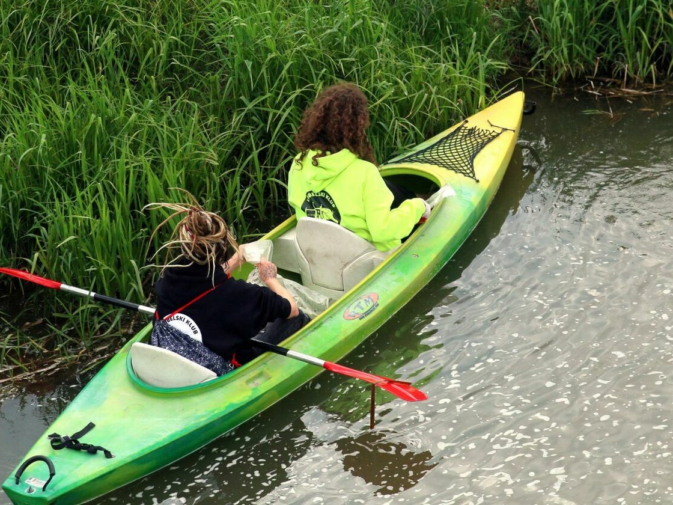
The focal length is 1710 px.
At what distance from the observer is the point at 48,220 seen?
32.5 feet

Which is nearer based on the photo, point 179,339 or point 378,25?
point 179,339

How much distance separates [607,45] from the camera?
47.3 feet

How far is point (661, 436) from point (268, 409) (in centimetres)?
200

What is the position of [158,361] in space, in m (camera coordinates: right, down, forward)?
(-0.83, 0.51, 7.90)

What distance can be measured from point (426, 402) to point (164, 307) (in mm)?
1613

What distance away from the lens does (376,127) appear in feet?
40.7

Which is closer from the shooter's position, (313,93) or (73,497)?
(73,497)

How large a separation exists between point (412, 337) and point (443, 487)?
85.9 inches

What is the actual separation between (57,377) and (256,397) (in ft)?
4.96

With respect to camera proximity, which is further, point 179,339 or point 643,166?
point 643,166

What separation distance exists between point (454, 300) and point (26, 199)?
8.75 ft

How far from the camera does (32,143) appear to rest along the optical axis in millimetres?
10650

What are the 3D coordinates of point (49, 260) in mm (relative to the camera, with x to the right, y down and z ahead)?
(-1670, 47, 9909)

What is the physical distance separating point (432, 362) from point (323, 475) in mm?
1601

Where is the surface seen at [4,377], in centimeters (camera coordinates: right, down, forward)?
(-182, 69, 931)

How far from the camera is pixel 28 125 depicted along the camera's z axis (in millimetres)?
11055

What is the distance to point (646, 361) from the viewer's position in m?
8.98

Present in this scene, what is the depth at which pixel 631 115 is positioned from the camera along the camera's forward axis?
14184mm

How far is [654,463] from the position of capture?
770 centimetres

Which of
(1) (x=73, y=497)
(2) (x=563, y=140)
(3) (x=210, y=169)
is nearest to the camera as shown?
(1) (x=73, y=497)

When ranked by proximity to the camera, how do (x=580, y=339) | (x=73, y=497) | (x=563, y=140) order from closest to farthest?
(x=73, y=497), (x=580, y=339), (x=563, y=140)

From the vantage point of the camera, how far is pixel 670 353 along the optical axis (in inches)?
357
